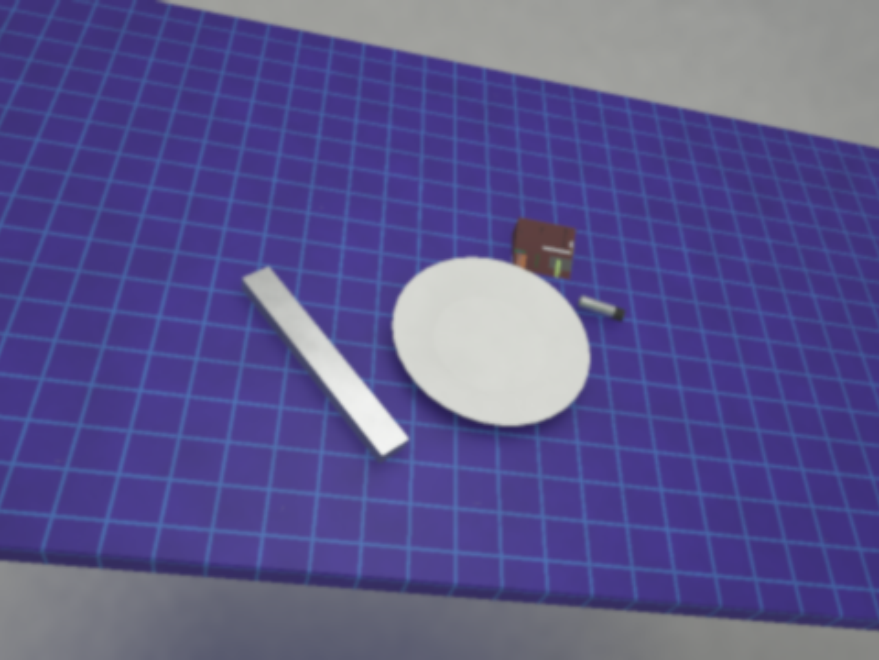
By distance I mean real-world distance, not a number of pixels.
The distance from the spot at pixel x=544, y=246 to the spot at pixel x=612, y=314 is 10.8 cm.
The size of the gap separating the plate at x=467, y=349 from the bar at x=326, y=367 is 4.4 cm.
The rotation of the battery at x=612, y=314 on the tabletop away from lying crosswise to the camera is 13°.
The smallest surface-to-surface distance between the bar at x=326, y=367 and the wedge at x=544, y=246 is 23.7 cm.
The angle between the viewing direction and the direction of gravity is 38°.
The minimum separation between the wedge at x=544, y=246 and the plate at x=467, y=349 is 1.8 cm.
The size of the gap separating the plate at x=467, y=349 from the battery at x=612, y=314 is 1.7 cm.
